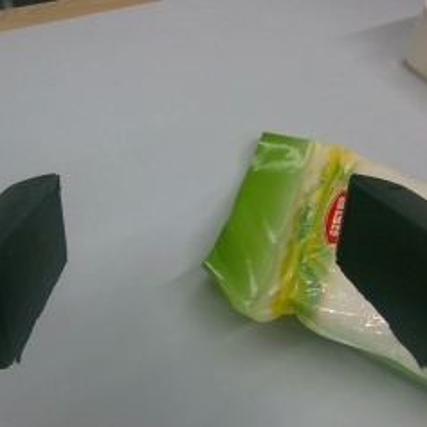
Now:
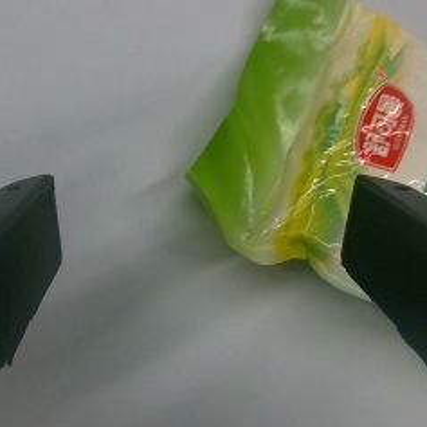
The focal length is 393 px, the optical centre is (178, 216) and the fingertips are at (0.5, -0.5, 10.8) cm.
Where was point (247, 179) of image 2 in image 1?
[248, 263]
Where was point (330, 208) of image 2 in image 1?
[310, 278]
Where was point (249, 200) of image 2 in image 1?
[250, 278]
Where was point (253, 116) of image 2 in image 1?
[246, 221]
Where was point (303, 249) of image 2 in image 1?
[293, 309]
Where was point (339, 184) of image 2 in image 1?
[314, 261]
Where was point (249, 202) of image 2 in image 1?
[251, 280]
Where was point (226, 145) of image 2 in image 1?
[228, 242]
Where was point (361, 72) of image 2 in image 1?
[323, 185]
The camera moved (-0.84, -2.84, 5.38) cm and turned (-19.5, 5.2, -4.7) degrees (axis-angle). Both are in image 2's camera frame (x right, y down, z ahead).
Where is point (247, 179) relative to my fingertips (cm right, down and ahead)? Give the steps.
Match in image 1: (248, 263)
Lens distortion: small
Without the rotation = (248, 263) rotated by (19.5, -5.2, 4.7) degrees = (214, 132)
Parallax in y = 132 - 179 = -47 px
Pixels from centre = 132 - 216 = -84 px
Depth = (focal length · move down - pixels from centre · move ahead) / parallax = (393 · (-2.84) - (-84) · 5.38) / (-47) = (-1116.12 - (-451.92)) / (-47) = -664.2 / (-47) = 14.1 cm
Right of the camera = (x - centre x) · depth / focal length = (247 - 178) · 14.1 / 393 = 2.5 cm
Down from the camera = (y - centre y) · depth / focal length = (179 - 216) · 14.1 / 393 = -1.3 cm
From the fingertips = (right, down, depth) - fingertips = (2.5, -1.3, 14.1) - (0.5, -0.5, 10.8) = (2.0, -0.8, 3.3) cm
Between the fingers? no
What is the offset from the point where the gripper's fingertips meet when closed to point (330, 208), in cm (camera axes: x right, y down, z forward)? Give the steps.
Match in image 1: (310, 278)
Lens distortion: small
Without the rotation = (310, 278) rotated by (19.5, -5.2, 4.7) degrees = (271, 152)
Parallax in x = 271 - 330 = -59 px
Pixels from centre = 271 - 178 = 93 px
Depth = (focal length · move right - pixels from centre · move ahead) / parallax = (393 · (-0.84) - 93 · 5.38) / (-59) = (-330.12 - 500.34) / (-59) = -830.46 / (-59) = 14.1 cm
Right of the camera = (x - centre x) · depth / focal length = (330 - 178) · 14.1 / 393 = 5.5 cm
Down from the camera = (y - centre y) · depth / focal length = (208 - 216) · 14.1 / 393 = -0.3 cm
From the fingertips = (right, down, depth) - fingertips = (5.5, -0.3, 14.1) - (0.5, -0.5, 10.8) = (5.0, 0.2, 3.3) cm
Between the fingers? no
